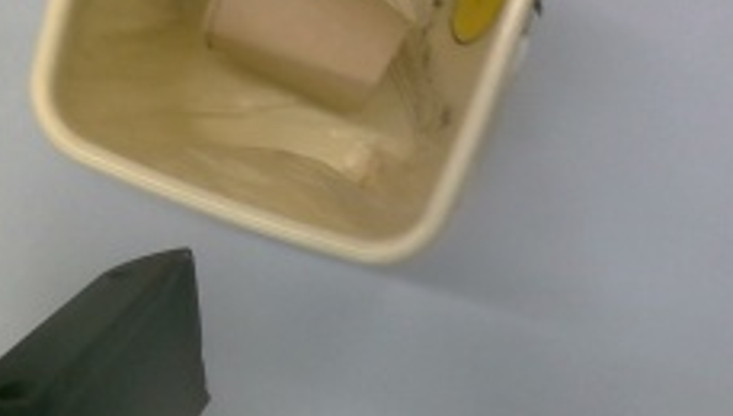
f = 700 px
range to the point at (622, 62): 37.6 centimeters.
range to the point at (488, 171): 38.8 centimeters.
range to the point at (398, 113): 38.0 centimeters.
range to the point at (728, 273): 38.2 centimeters.
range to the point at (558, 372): 39.5 centimeters.
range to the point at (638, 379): 39.2 centimeters.
